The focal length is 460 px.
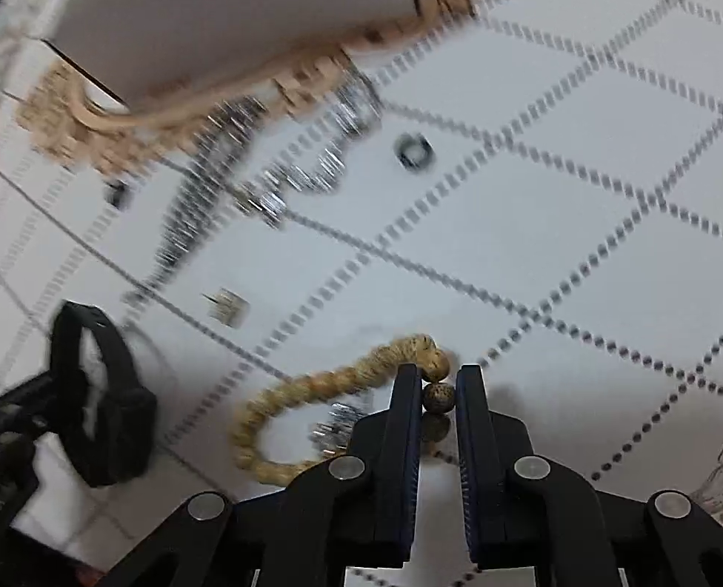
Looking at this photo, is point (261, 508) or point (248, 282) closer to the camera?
point (261, 508)

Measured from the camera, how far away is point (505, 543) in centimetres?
6.2

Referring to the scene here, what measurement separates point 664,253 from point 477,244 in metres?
0.069

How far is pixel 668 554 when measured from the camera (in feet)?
0.155

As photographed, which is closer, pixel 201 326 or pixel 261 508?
pixel 261 508

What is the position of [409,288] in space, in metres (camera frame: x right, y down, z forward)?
(0.017, -0.002, 0.160)

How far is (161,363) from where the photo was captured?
18.5 centimetres

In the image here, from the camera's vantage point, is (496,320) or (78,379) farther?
(78,379)

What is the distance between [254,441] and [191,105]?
6.32 inches

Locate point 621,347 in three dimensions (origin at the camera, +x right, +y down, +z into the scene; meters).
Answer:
(0.087, 0.020, 0.135)

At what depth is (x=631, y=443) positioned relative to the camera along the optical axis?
5.09 inches

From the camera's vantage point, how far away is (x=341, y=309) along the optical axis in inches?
6.53

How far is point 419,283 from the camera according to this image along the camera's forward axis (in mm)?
159

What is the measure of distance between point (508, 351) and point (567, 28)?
140mm

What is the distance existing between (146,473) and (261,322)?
3.67 inches

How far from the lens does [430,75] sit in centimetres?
17.2

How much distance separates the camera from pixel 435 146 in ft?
0.544

